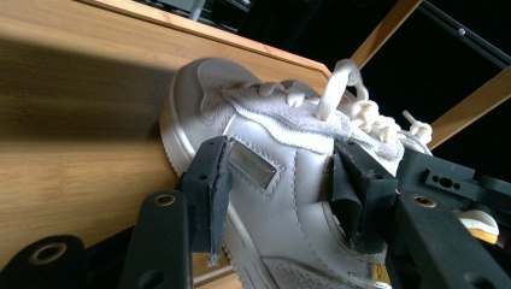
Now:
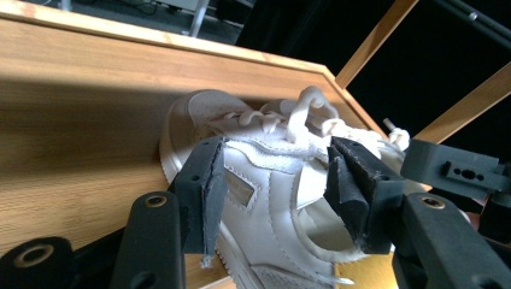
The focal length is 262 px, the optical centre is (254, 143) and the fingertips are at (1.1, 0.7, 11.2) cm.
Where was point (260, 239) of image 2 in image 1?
[280, 227]
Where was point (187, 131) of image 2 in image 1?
[195, 101]
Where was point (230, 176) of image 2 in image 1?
[247, 153]
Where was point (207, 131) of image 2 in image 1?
[220, 101]
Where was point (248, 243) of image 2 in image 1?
[262, 232]
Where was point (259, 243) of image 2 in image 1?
[278, 233]
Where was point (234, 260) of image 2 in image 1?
[241, 250]
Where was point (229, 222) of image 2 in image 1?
[240, 206]
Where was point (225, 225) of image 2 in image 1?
[235, 209]
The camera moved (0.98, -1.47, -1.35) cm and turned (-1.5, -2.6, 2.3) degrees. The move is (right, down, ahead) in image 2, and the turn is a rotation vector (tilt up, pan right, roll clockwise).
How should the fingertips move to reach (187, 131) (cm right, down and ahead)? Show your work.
Same point in image 1: (195, 101)
Lens distortion: small
Corrected for the turn = (195, 101) rotated by (1.5, 2.6, -2.3) degrees = (205, 97)
Parallax in y = 97 − 131 = -34 px
Pixels from centre = 97 − 143 = -46 px
Depth = (focal length × move down − pixels from centre × move ahead) ÷ parallax = (262 × (-1.47) − (-46) × (-1.35)) ÷ (-34) = (-385.14 − 62.1) ÷ (-34) = -447.24 ÷ (-34) = 13.2 cm
Right of the camera = (x − centre x) × depth ÷ focal length = (187 − 254) × 13.2 ÷ 262 = -3.4 cm
Down from the camera = (y − centre y) × depth ÷ focal length = (131 − 143) × 13.2 ÷ 262 = -0.6 cm
From the fingertips = (right, down, depth) − fingertips = (-3.4, -0.6, 13.2) − (1.1, 0.7, 11.2) = (-4.5, -1.3, 2.0) cm
Between the fingers? no
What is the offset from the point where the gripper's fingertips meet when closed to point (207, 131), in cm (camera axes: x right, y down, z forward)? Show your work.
Same point in image 1: (220, 101)
Lens distortion: small
Corrected for the turn = (220, 101) rotated by (1.5, 2.6, -2.3) degrees = (230, 95)
Parallax in y = 95 − 131 = -36 px
Pixels from centre = 95 − 143 = -48 px
Depth = (focal length × move down − pixels from centre × move ahead) ÷ parallax = (262 × (-1.47) − (-48) × (-1.35)) ÷ (-36) = (-385.14 − 64.8) ÷ (-36) = -449.94 ÷ (-36) = 12.5 cm
Right of the camera = (x − centre x) × depth ÷ focal length = (207 − 254) × 12.5 ÷ 262 = -2.2 cm
Down from the camera = (y − centre y) × depth ÷ focal length = (131 − 143) × 12.5 ÷ 262 = -0.6 cm
From the fingertips = (right, down, depth) − fingertips = (-2.2, -0.6, 12.5) − (1.1, 0.7, 11.2) = (-3.3, -1.3, 1.3) cm
Between the fingers? no
